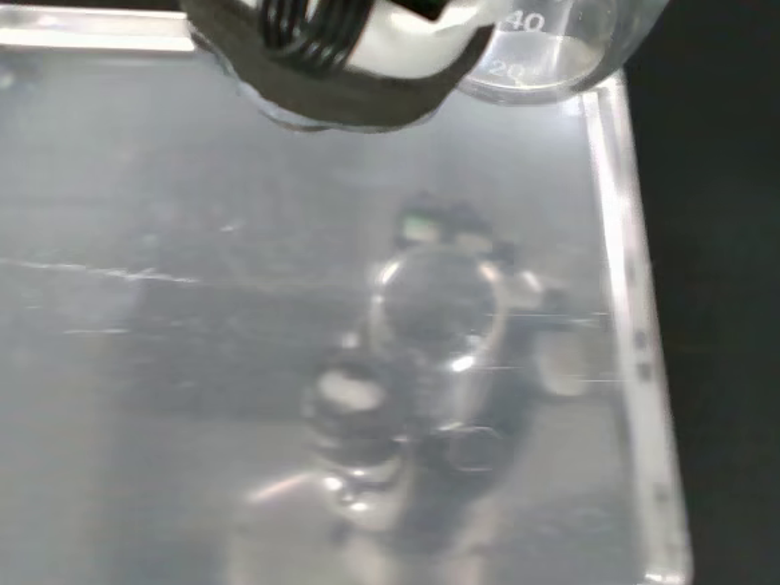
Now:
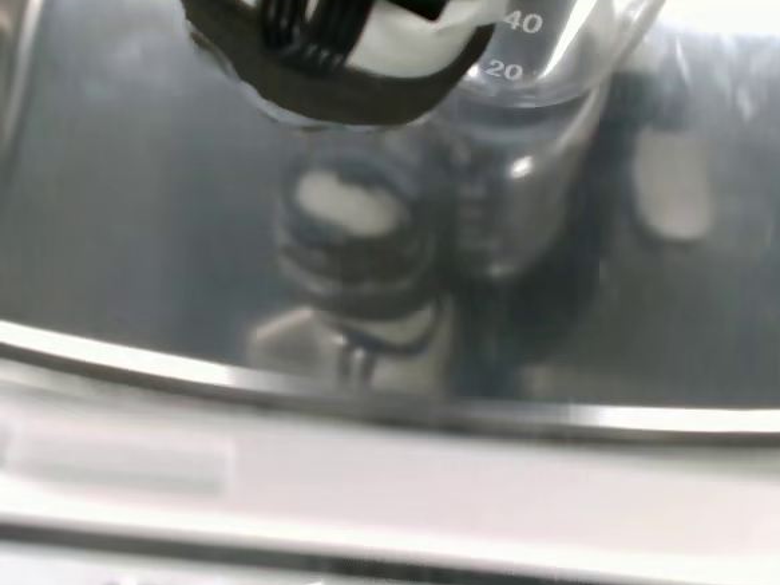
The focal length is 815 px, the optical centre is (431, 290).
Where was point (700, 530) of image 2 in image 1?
out of view
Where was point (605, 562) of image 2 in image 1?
out of view
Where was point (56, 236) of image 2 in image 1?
out of view
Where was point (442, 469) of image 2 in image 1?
out of view
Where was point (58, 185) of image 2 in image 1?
out of view
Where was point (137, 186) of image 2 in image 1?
[2, 466]
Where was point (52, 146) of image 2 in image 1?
out of view
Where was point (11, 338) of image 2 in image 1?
out of view
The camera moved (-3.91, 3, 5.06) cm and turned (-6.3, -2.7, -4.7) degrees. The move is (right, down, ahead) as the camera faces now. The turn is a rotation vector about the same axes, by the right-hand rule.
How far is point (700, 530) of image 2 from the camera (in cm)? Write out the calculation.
In image 1: out of view, so can't triangulate
Estimated depth: about 15.1 cm
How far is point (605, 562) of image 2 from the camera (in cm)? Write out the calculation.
In image 1: out of view, so can't triangulate
Estimated depth: about 14.9 cm
